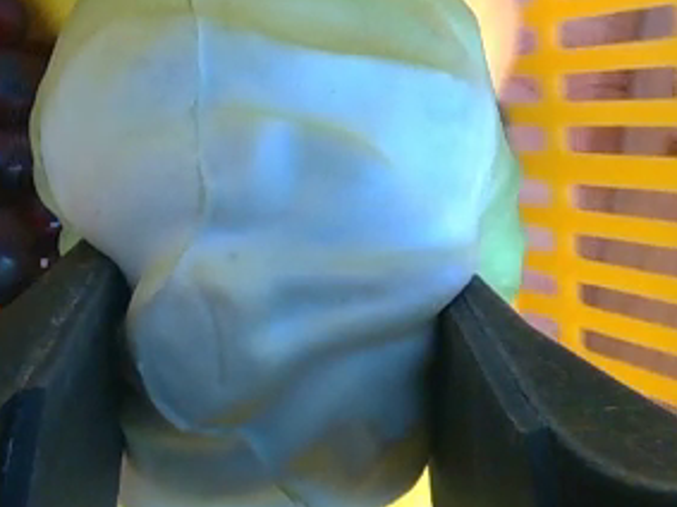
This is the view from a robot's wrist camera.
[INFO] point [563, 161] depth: 27 cm
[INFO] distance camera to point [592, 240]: 27 cm
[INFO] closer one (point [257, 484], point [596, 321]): Point [257, 484]
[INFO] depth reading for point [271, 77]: 11 cm
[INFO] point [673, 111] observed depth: 23 cm
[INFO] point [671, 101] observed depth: 23 cm
